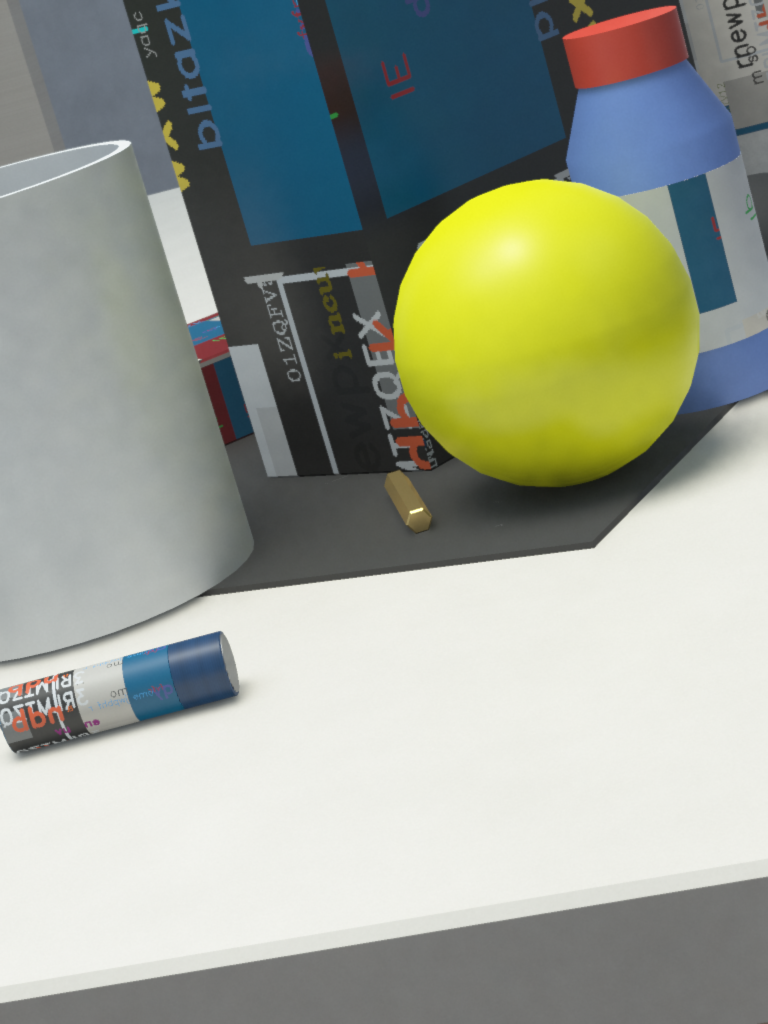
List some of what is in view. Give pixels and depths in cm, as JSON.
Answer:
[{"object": "battery", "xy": [118, 692], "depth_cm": 51.9}, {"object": "ball", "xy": [546, 333], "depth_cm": 56.2}]

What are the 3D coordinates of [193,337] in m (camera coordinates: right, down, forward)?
(-0.061, -0.056, 0.793)

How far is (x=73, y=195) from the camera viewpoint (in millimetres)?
578

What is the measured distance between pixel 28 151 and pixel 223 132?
6.772 feet

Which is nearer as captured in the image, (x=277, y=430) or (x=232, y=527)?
(x=232, y=527)

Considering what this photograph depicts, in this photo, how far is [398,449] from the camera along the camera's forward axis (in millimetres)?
660

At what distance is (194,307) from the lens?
1044 mm

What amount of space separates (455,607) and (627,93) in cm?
15.7

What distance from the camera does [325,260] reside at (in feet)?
2.137

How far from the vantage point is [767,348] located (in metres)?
0.639

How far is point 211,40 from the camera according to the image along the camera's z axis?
648 mm

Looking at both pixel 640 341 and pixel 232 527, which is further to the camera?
pixel 232 527

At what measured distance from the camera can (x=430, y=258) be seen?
0.581 m

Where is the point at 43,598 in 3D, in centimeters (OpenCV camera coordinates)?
(-8.1, 2.1, 58.9)

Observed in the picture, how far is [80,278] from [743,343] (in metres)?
0.173

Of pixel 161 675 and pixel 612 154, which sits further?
pixel 612 154

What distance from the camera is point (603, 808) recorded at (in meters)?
0.413

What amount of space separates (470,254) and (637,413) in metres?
0.054
